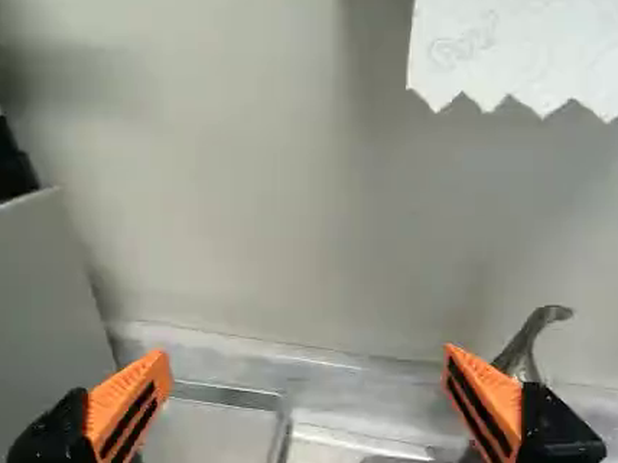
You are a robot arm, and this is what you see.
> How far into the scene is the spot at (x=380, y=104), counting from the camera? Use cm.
approximately 35.5 centimetres
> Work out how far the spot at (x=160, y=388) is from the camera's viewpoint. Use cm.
approximately 16.4 centimetres
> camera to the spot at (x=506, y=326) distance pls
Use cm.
approximately 41.3 centimetres
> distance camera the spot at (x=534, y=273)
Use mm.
approximately 385 millimetres
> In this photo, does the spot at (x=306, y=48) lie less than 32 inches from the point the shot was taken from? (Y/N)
Y
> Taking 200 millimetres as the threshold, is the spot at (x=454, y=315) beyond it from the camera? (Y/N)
Y
